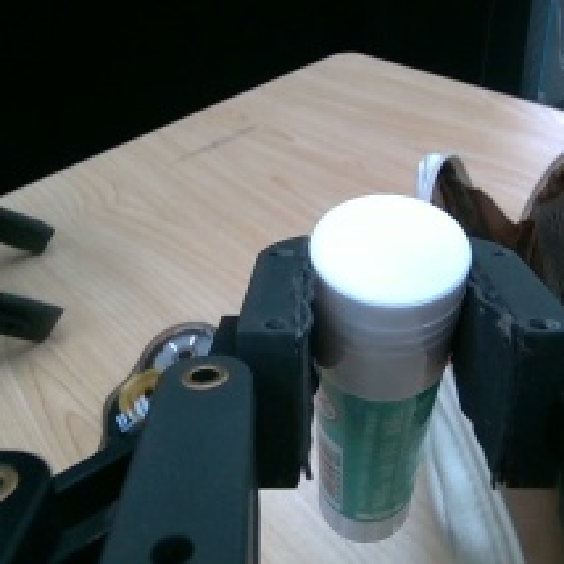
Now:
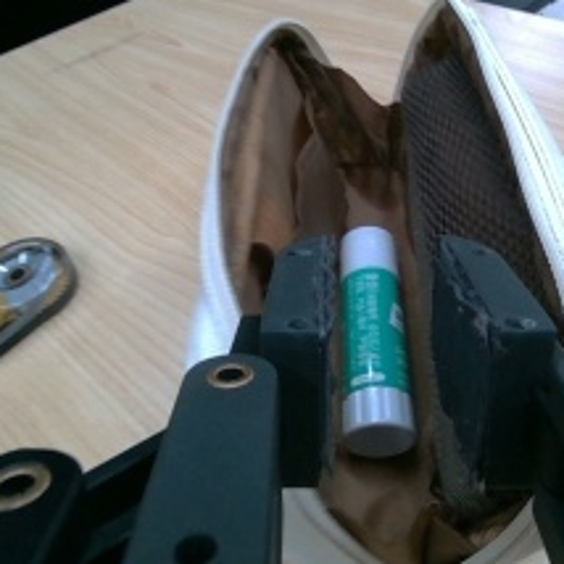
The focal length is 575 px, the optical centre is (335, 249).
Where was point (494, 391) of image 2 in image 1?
on the gripper
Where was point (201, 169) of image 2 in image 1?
hidden
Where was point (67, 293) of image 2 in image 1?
hidden
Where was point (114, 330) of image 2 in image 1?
hidden
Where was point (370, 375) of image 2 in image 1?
hidden
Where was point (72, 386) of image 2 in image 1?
hidden
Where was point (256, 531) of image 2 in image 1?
on the gripper
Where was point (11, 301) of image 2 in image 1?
hidden
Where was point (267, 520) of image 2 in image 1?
on the gripper
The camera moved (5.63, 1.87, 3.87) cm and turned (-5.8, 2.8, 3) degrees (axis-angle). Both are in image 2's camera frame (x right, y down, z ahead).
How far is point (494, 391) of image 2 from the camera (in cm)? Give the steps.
Match in image 1: it moves with the camera, so can't triangulate
Estimated depth ≈ 7.7 cm
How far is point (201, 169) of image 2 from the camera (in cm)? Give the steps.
Match in image 1: hidden, so can't triangulate
Estimated depth ≈ 34.0 cm
